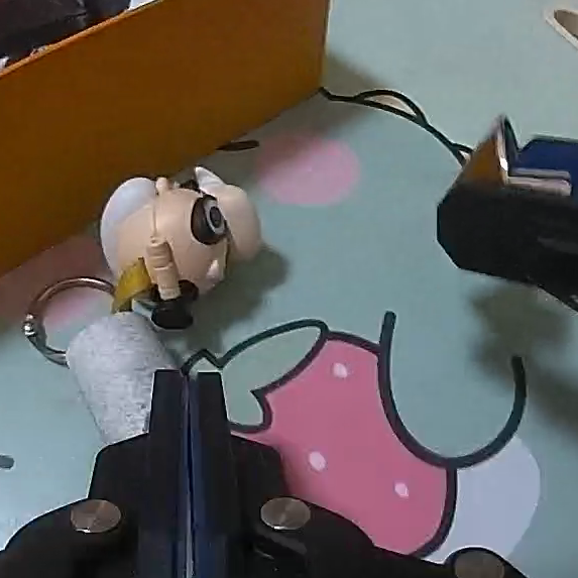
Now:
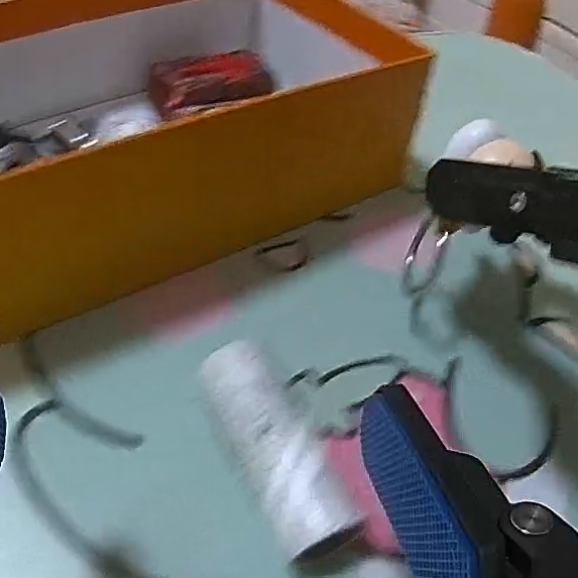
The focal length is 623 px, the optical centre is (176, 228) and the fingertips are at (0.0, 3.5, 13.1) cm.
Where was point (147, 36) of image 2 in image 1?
out of view
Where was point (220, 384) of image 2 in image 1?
[91, 378]
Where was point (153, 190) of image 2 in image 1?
out of view
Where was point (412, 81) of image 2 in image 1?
out of view
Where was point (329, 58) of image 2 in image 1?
out of view
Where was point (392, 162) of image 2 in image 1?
[304, 67]
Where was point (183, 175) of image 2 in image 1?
[33, 127]
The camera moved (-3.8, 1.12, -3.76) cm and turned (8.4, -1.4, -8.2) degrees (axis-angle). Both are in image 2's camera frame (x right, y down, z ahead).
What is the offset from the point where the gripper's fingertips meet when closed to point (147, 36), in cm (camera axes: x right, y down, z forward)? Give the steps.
Same point in image 1: out of view, so can't triangulate
Estimated depth ~ 30.5 cm
Right of the camera ~ -1.5 cm
Down from the camera ~ -9.7 cm
Offset = (right, down, depth) - fingertips = (-1.5, -9.7, 30.5) - (0.0, 3.5, 13.1) = (-1.5, -13.2, 17.4) cm
Is that point where the fingertips would close? no
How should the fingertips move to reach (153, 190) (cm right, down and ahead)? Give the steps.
Same point in image 1: out of view, so can't triangulate
Estimated depth ~ 19.4 cm
Right of the camera = (x - centre x) * depth / focal length = (153 - 176) * 19.4 / 623 = -0.7 cm
Down from the camera = (y - centre y) * depth / focal length = (190 - 228) * 19.4 / 623 = -1.2 cm
Offset = (right, down, depth) - fingertips = (-0.7, -1.2, 19.4) - (0.0, 3.5, 13.1) = (-0.7, -4.7, 6.3) cm
Is that point where the fingertips would close? no
